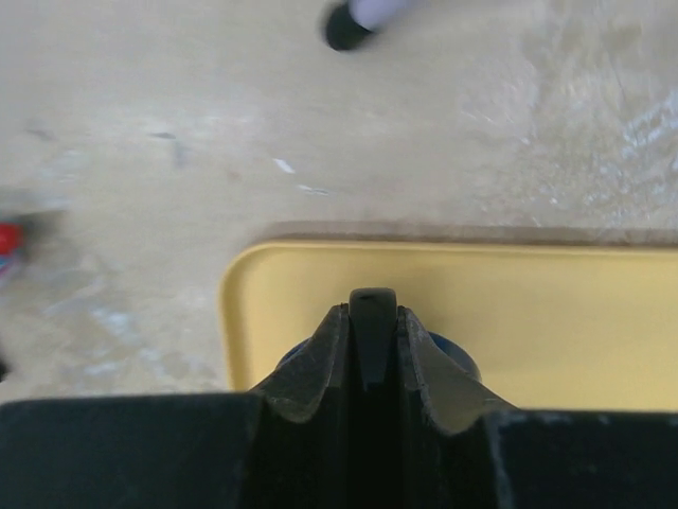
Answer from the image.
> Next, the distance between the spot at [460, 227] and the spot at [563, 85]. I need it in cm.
7.8 centimeters
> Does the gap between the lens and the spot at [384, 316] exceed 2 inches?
Yes
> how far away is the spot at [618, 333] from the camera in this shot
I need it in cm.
22.4 centimeters
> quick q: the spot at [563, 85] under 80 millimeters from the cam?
No
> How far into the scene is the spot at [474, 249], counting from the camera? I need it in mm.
219 millimeters
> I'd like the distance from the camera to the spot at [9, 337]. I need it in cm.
28.8 centimeters
